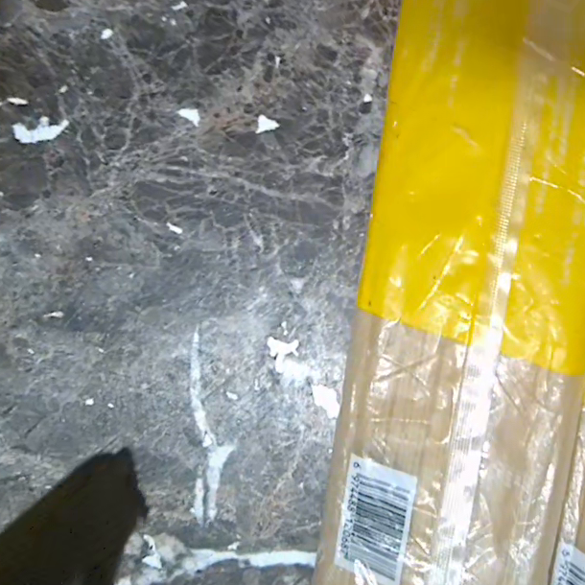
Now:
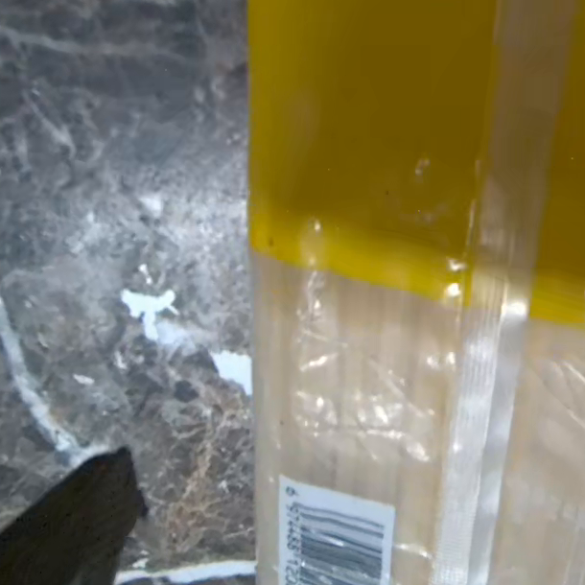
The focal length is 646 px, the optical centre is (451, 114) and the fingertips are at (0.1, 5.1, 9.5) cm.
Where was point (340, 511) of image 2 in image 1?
[384, 480]
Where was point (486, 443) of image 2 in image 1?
[474, 435]
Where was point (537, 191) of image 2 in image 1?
[508, 284]
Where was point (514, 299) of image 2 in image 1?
[492, 346]
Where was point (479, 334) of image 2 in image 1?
[473, 366]
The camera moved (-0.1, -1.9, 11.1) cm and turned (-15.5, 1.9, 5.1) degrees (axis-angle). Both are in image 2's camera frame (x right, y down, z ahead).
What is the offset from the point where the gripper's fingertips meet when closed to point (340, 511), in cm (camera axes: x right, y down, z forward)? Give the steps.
In image 1: (384, 480)
Lens distortion: small
With the camera's turn undone = (384, 480) rotated by (15.5, -1.9, -5.1) degrees = (393, 281)
Shift in y = 281 - 511 = -230 px
Pixels from centre = 281 - 114 = 167 px
Depth = (focal length * move down - pixels from centre * move ahead) / shift = (646 * (-1.9) - 167 * 11.1) / (-230) = (-1227.4 - 1853.7) / (-230) = -3081.1 / (-230) = 13.4 cm
Right of the camera ≈ -2.3 cm
Down from the camera ≈ 7.7 cm
From the fingertips = (right, down, depth) - fingertips = (-2.3, 7.7, 13.4) - (0.1, 5.1, 9.5) = (-2.4, 2.6, 3.9) cm
Between the fingers? no
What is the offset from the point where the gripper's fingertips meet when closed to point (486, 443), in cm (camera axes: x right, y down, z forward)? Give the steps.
In image 1: (474, 435)
Lens distortion: small
With the camera's turn undone = (474, 435) rotated by (15.5, -1.9, -5.1) degrees = (470, 237)
Shift in y = 237 - 443 = -206 px
Pixels from centre = 237 - 114 = 123 px
Depth = (focal length * move down - pixels from centre * move ahead) / shift = (646 * (-1.9) - 123 * 11.1) / (-206) = (-1227.4 - 1365.3) / (-206) = -2592.7 / (-206) = 12.6 cm
Right of the camera ≈ 0.7 cm
Down from the camera ≈ 6.0 cm
From the fingertips = (right, down, depth) - fingertips = (0.7, 6.0, 12.6) - (0.1, 5.1, 9.5) = (0.6, 0.9, 3.1) cm
Between the fingers? no
